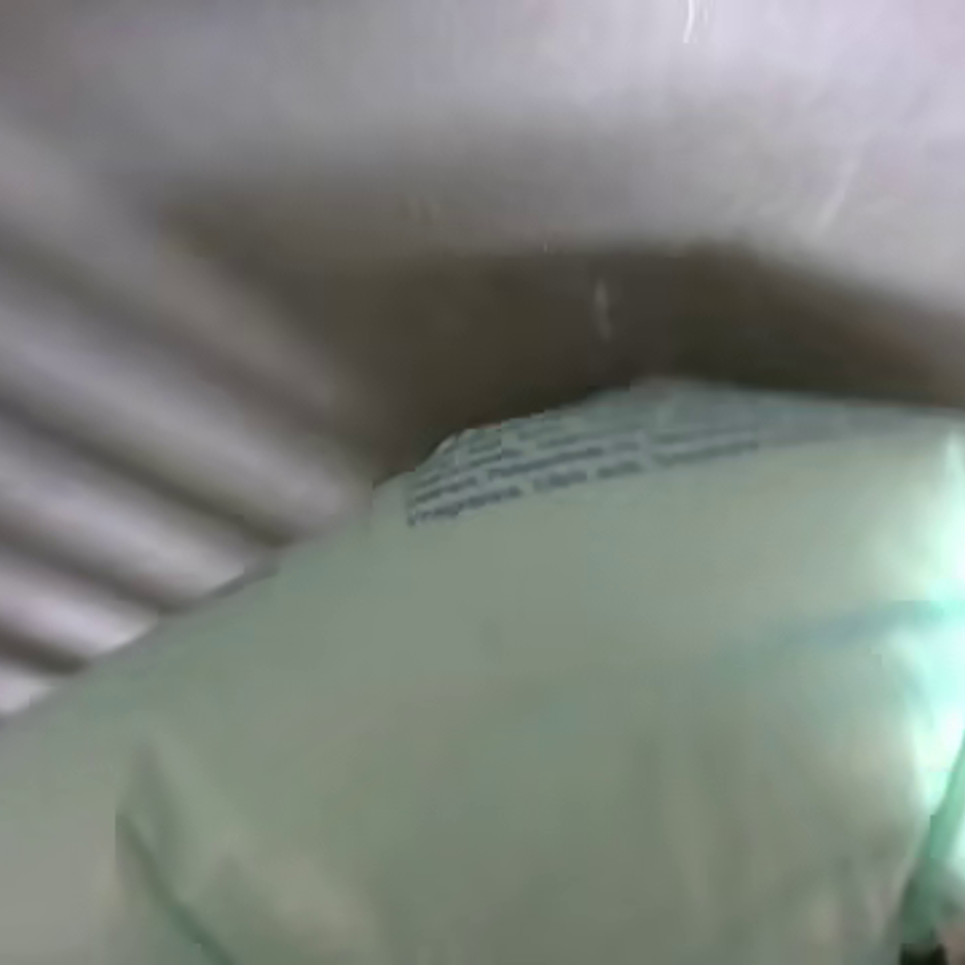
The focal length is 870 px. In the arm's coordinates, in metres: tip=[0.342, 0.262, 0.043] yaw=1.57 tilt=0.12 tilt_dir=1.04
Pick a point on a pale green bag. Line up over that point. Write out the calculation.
Pale green bag: pixel (615, 700)
Where the gripper would land: (554, 533)
Error right in the image ≈ 0.002 m
Error up in the image ≈ 0.021 m (measured in the arm's xy plane; from this camera angle, the point appears below the landing spot)
Image right, in the arm's axes = (cos(yaw), sin(yaw)) = (cos(1.57), sin(1.57)) = (0.001, 1.000)
Image up, in the arm's axes = (-sin(yaw), cos(yaw)) = (-1.000, 0.001)
Move = error right × image right + error up × image up = 0.002 × (0.001, 1.000) + 0.021 × (-1.000, 0.001) = (-0.021, 0.002) m
New position = tip + move = (0.342, 0.262) + (-0.021, 0.002) = (0.321, 0.264) m
Distance to move = √((-0.021)² + 0.002²) = 0.021 m
Already lined up (within 0.02 m)? 0.021 ≥ 0.02, so no
